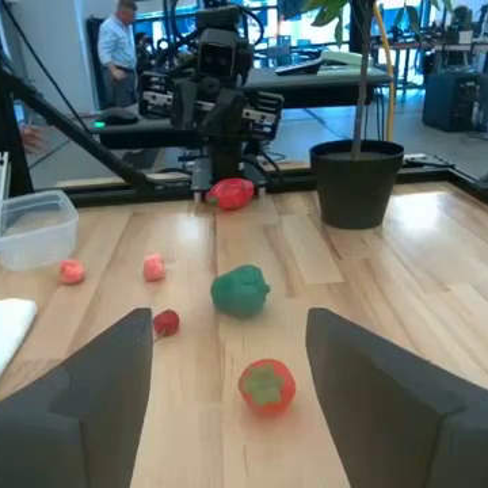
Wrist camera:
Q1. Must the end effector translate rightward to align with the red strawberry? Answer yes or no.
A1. yes

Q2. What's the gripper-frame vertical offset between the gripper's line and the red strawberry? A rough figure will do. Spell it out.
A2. down by fourteen centimetres

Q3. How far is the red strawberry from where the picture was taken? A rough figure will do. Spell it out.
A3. thirty centimetres

